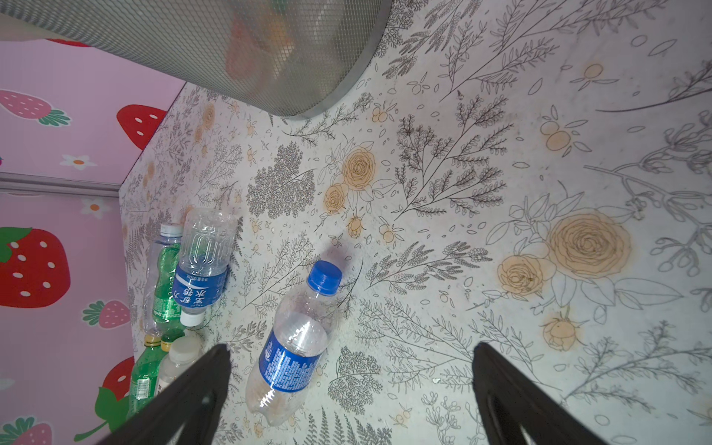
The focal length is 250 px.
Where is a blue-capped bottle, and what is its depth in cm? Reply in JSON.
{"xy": [307, 314], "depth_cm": 22.8}
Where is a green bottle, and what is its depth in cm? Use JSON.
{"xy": [167, 309], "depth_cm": 38.0}
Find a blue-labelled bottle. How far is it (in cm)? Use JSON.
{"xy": [211, 226], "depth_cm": 32.8}
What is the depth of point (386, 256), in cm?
23.5
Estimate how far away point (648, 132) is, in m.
0.144
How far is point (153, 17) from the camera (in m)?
0.149
